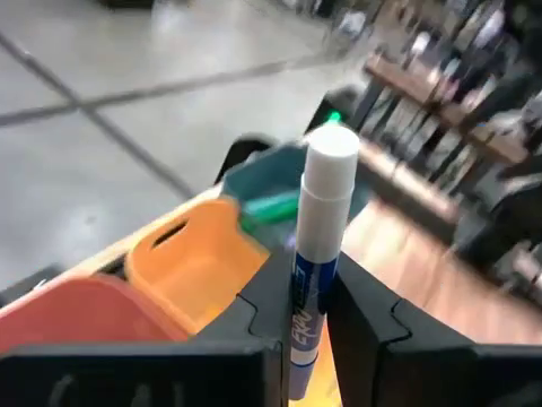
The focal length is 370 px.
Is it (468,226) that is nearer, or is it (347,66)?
(468,226)

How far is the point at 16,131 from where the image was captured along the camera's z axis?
1.622 metres

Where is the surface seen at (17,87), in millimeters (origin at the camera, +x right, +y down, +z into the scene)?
(-1266, -579, 1849)

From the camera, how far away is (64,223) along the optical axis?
1.373 m

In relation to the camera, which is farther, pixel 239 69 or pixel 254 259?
pixel 239 69

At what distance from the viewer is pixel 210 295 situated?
382mm

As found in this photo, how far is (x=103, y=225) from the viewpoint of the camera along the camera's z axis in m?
1.434

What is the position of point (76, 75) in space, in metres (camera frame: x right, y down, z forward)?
(-1.135, -0.748, 2.156)

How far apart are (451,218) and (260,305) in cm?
75.0

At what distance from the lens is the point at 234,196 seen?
46.2 cm

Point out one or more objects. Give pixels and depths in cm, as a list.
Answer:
- white-capped marker [313,254]: 8.3 cm

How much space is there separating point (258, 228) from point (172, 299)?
4.32 inches

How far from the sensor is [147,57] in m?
2.706

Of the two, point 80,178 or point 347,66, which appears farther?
point 347,66

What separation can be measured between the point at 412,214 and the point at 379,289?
659 mm

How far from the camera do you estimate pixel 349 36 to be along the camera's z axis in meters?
4.759

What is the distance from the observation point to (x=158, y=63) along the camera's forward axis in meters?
2.698

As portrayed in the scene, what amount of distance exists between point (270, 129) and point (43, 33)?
1566 mm
